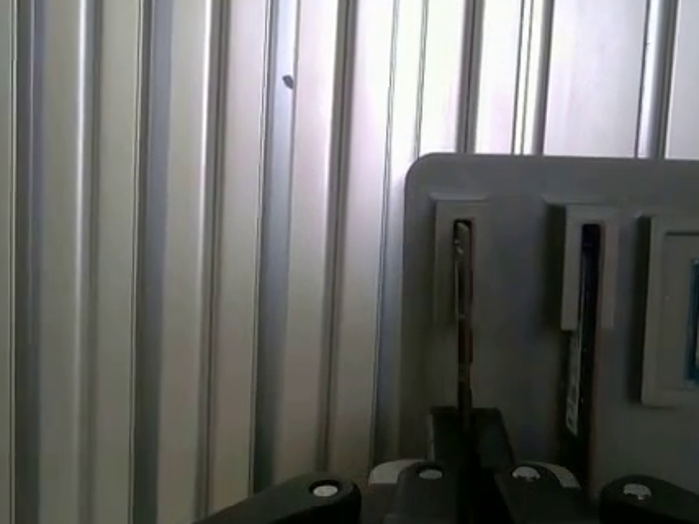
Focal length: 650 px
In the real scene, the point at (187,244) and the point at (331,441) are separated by 80 mm, point to point.
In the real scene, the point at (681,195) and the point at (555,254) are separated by 43 mm, point to point.
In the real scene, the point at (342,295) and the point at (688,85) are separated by 129 mm, point to point.
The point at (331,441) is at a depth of 217 mm.
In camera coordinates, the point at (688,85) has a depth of 193 mm.
